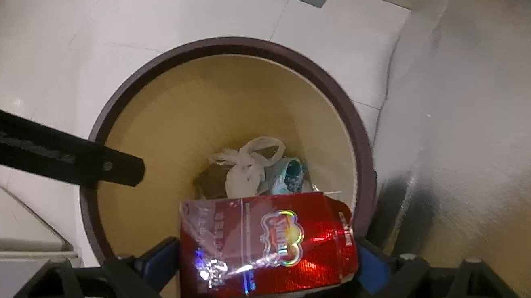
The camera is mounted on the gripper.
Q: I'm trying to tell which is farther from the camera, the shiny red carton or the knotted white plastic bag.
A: knotted white plastic bag
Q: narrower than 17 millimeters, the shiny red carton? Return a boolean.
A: false
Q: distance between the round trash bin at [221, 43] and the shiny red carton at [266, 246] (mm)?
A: 189
